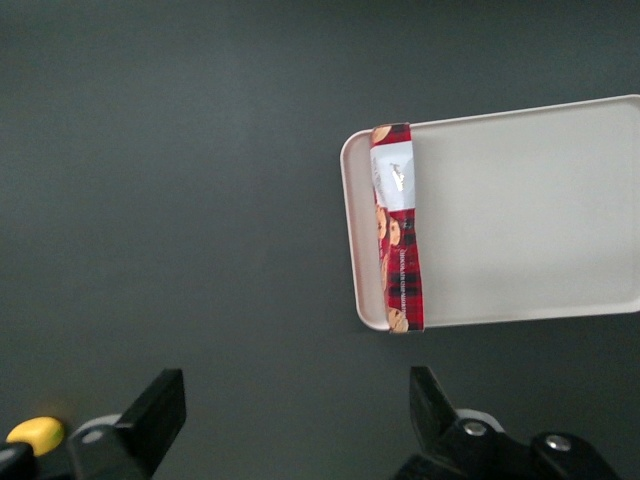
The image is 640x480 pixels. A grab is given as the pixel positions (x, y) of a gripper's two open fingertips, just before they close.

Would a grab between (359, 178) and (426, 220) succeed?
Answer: Yes

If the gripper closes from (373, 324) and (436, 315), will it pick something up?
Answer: No

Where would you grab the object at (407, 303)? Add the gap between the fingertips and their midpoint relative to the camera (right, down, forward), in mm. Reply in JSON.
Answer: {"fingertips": [[367, 229], [422, 225]], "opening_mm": 60, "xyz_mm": [80, -20, 432]}

